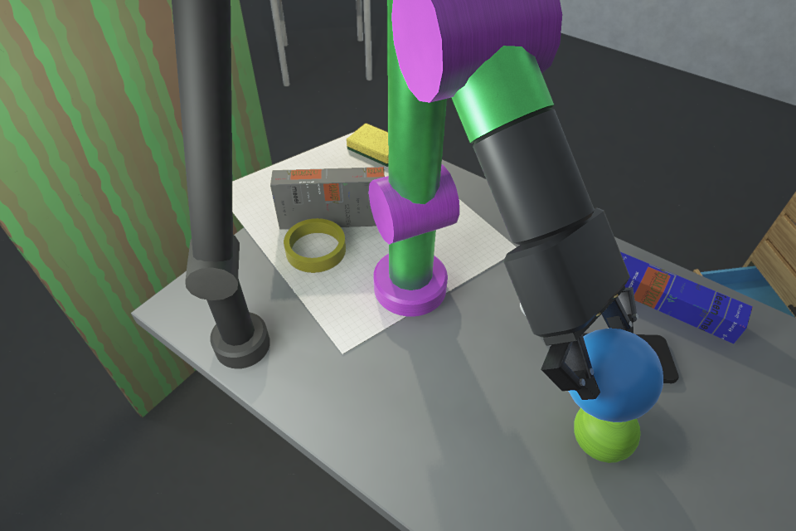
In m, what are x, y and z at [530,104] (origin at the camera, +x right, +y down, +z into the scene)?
(0.085, -0.104, 0.359)

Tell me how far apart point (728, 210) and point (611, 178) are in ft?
1.36

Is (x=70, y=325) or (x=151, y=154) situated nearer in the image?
(x=151, y=154)

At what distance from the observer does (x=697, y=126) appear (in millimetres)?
2355

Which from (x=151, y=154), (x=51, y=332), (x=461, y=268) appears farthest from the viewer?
(x=51, y=332)

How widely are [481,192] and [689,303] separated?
0.37m

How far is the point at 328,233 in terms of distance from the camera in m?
0.89

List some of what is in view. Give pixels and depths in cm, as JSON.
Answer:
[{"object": "box", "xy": [324, 195], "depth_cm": 84.9}]

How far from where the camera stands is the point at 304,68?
264.5 cm

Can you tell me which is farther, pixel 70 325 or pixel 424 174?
pixel 70 325

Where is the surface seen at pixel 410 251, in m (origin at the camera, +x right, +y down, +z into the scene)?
(0.015, -0.018, 0.714)

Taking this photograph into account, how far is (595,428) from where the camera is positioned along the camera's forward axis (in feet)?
2.02

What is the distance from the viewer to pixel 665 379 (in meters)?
0.71

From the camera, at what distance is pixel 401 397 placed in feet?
2.31

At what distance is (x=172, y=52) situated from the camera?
41.18 inches

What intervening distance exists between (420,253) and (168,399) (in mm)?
1074

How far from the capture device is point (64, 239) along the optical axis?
103.9 centimetres

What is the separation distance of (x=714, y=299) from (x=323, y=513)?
3.183 ft
